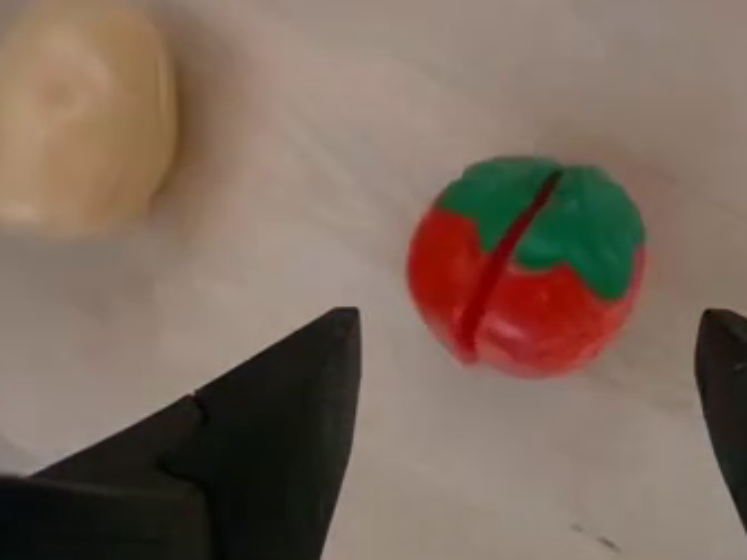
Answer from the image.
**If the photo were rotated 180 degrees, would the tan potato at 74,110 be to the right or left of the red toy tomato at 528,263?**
Right

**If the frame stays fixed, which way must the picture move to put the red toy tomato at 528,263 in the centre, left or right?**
Left

